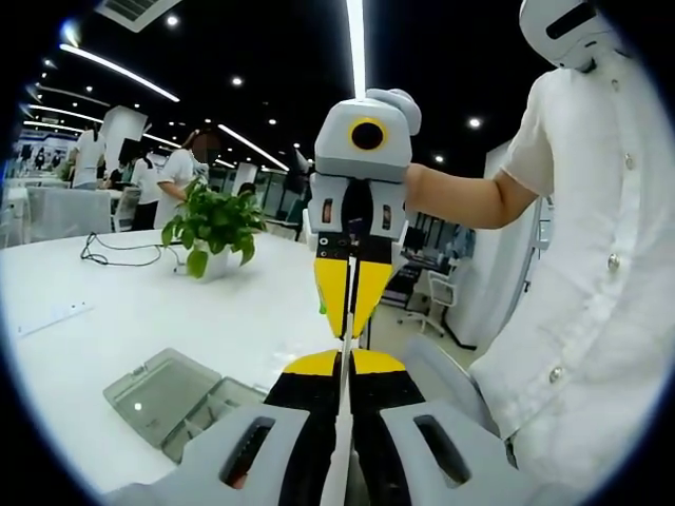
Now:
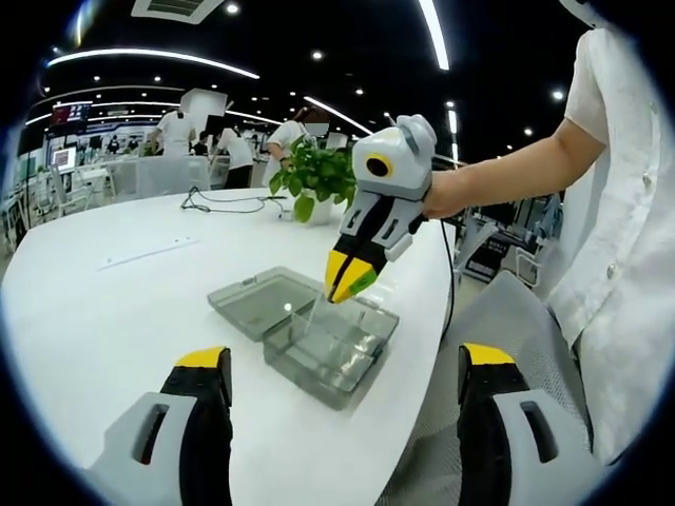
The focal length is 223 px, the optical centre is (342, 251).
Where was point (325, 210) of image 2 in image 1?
[221, 262]
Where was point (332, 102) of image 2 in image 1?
[245, 132]
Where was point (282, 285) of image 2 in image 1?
[174, 372]
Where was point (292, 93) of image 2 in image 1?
[208, 120]
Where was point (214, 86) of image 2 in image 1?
[137, 106]
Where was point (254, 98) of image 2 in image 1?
[171, 123]
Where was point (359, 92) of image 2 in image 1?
[272, 122]
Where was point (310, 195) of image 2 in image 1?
[203, 248]
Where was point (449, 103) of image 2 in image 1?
hidden
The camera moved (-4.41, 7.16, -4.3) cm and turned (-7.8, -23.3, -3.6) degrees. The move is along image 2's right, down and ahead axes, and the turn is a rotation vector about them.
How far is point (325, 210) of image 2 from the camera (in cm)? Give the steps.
Match in image 1: (221, 262)
Lens distortion: too large to triangulate
Estimated depth ~ 79.2 cm
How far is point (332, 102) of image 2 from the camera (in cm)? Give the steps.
Match in image 1: (245, 132)
Lens distortion: too large to triangulate
Estimated depth ~ 436.9 cm
